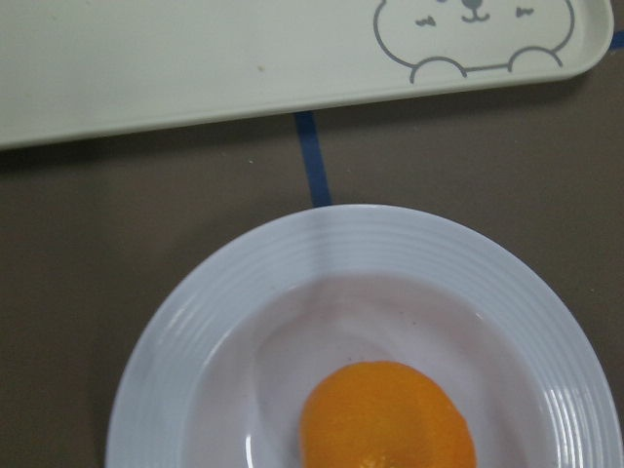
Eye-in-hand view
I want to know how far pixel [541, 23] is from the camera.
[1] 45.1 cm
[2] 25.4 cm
[2]

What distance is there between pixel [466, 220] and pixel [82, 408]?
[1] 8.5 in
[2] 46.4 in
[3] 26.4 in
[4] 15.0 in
[1]

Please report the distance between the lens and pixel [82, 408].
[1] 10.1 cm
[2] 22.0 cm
[2]

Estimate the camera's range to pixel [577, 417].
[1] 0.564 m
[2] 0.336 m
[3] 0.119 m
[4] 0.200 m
[4]

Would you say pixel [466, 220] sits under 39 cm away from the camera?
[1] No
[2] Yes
[2]

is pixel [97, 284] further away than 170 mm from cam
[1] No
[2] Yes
[2]

